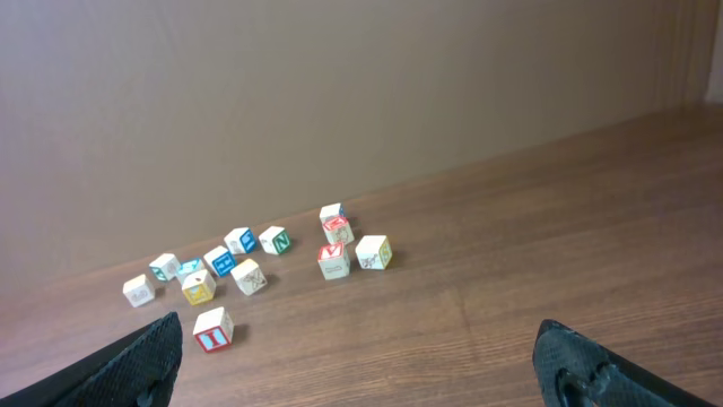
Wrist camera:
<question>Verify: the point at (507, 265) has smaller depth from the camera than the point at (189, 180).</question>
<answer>yes</answer>
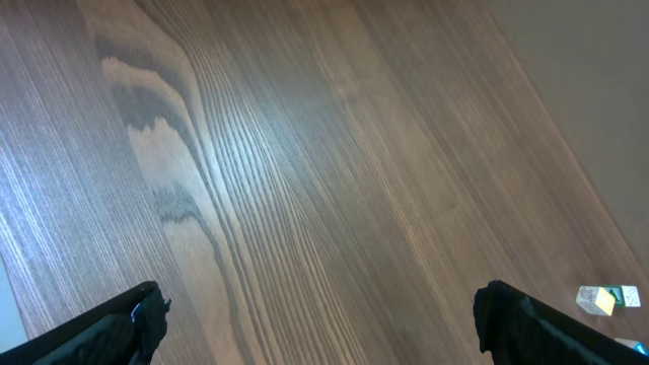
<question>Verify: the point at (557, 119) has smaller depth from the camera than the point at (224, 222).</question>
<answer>no</answer>
